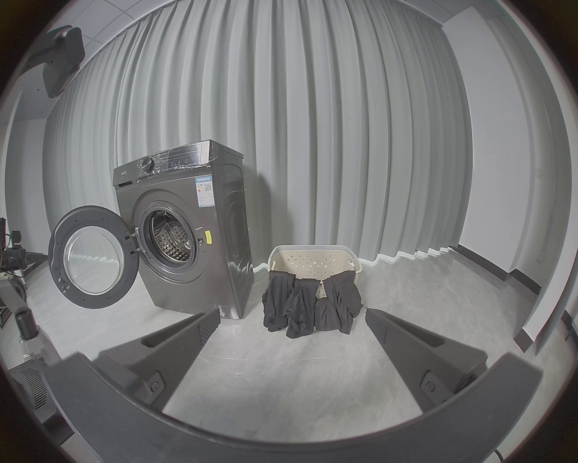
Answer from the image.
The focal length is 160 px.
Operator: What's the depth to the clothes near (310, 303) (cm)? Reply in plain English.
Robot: Seen from the camera, the clothes near (310, 303) lies at a depth of 55.9 centimetres.
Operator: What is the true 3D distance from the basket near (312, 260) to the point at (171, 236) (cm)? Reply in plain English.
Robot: Measured in 3D, the distance from the basket near (312, 260) to the point at (171, 236) is 86.7 centimetres.
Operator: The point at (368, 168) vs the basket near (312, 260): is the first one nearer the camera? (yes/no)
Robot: No
